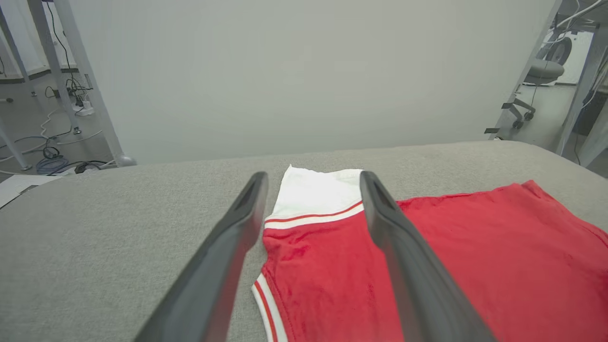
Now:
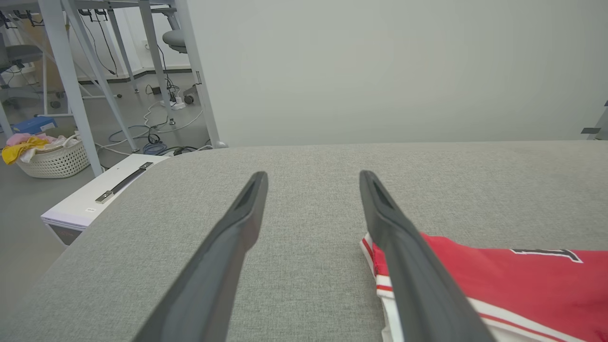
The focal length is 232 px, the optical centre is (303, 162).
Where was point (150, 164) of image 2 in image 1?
[35, 187]
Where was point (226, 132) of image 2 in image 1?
[130, 145]
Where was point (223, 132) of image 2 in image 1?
[127, 145]
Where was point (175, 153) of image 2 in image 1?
[76, 169]
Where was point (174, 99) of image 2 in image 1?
[81, 104]
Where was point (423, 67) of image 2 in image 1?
[342, 74]
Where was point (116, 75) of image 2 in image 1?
[4, 75]
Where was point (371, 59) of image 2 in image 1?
[290, 64]
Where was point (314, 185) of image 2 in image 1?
[216, 211]
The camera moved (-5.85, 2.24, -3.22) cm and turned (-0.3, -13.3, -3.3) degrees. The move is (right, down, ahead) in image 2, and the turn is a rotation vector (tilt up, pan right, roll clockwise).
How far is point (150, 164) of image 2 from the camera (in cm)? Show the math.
Match in image 1: (35, 187)
Lens distortion: too large to triangulate
Estimated depth ~ 77.8 cm
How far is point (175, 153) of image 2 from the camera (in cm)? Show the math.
Match in image 1: (76, 169)
Lens distortion: too large to triangulate
Estimated depth ~ 110.5 cm
